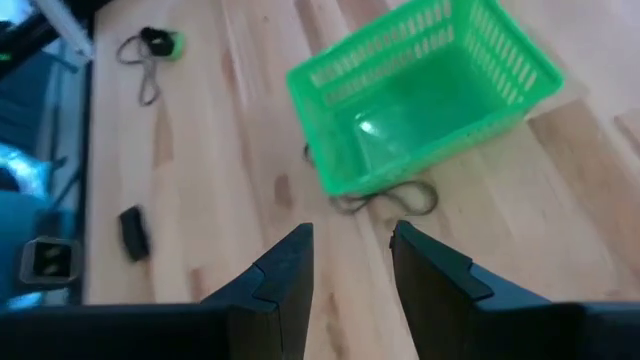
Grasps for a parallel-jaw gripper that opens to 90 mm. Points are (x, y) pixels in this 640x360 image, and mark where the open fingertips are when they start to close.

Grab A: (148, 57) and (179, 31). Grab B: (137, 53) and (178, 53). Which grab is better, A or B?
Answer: A

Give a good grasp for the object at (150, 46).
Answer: [[148, 58], [178, 29]]

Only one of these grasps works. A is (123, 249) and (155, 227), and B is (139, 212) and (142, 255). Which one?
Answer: A

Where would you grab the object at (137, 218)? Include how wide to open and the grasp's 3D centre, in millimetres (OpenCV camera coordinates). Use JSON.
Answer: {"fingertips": [[115, 248], [163, 220]], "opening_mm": 68, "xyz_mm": [-195, 56, 335]}

